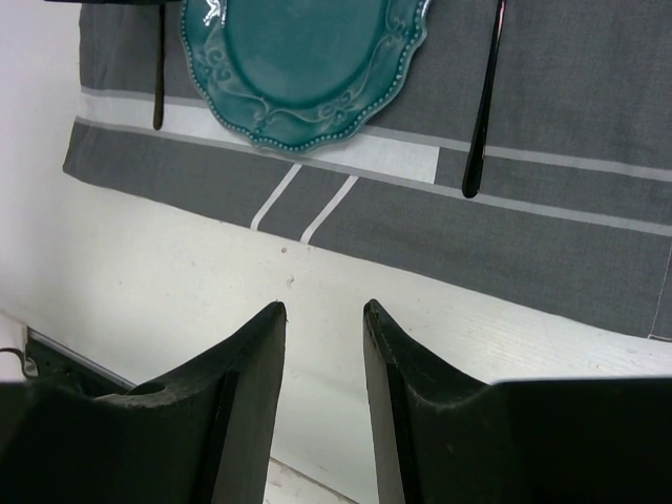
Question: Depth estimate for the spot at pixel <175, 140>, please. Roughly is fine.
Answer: 38 centimeters

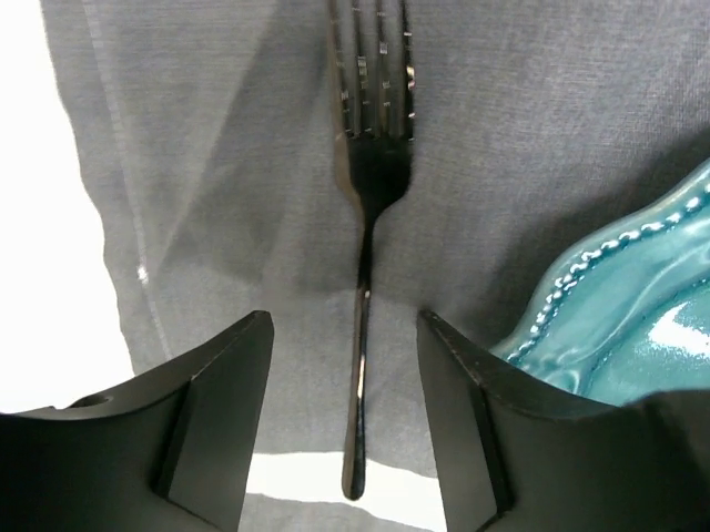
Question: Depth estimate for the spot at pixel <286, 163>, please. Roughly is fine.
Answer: 14 centimeters

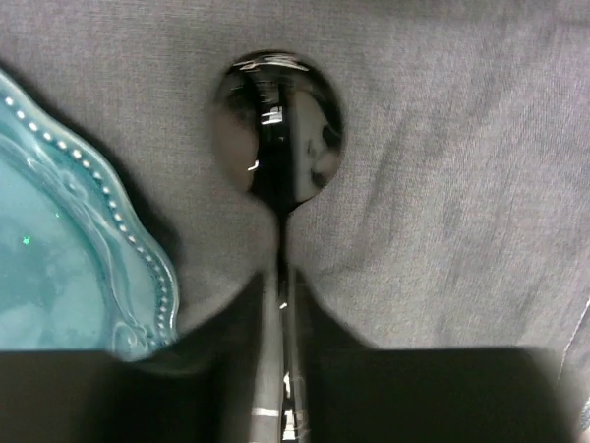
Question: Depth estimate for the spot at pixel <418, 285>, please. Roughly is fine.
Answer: 15 centimeters

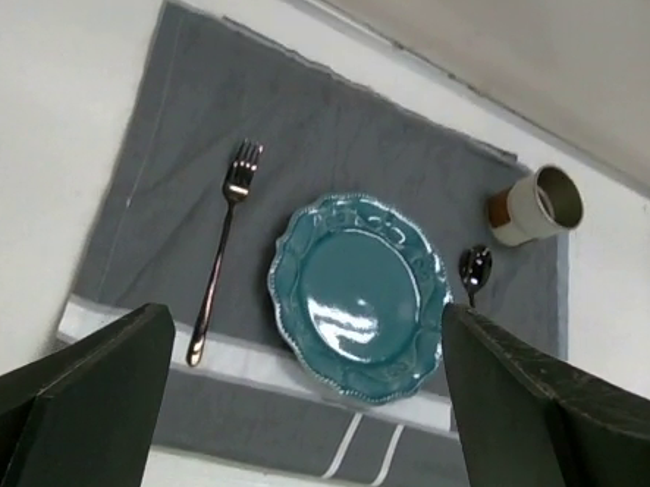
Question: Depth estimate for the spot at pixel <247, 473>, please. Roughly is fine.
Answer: 46 centimeters

